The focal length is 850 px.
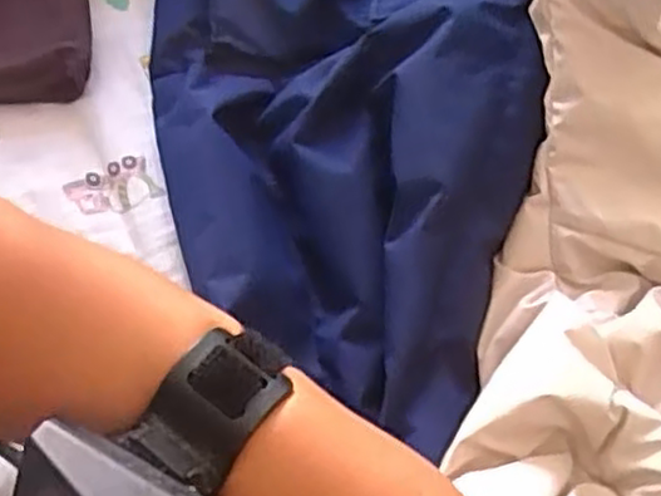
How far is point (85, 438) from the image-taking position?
28.2cm

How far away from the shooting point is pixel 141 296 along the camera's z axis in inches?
12.30

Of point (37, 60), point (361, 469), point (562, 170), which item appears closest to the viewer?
point (361, 469)

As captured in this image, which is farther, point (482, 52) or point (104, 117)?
point (104, 117)

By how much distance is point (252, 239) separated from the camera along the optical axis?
0.541m

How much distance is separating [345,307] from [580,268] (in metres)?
0.146

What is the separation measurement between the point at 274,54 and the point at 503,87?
190mm

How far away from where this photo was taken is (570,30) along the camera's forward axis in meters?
0.512

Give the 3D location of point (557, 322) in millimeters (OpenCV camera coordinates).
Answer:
(126, 40, 486)

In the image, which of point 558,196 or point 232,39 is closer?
point 558,196

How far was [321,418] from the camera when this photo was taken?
11.75 inches

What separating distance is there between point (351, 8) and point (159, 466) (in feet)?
1.429

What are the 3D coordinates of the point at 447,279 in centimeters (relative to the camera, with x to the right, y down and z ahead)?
(6.8, 1.8, 50.9)

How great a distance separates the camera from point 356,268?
0.530m

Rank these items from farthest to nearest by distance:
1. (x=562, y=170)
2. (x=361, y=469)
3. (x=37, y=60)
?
(x=37, y=60)
(x=562, y=170)
(x=361, y=469)

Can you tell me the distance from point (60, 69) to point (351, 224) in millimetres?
252

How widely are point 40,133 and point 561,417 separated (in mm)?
413

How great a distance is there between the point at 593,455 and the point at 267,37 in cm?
36.6

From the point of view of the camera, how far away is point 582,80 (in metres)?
0.505

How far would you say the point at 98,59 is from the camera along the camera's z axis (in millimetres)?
648

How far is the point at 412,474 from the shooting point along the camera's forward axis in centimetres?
29.0

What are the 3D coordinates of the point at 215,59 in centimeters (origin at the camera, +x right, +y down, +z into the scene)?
(-8.8, -14.4, 63.5)

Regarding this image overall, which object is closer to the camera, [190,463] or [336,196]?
[190,463]
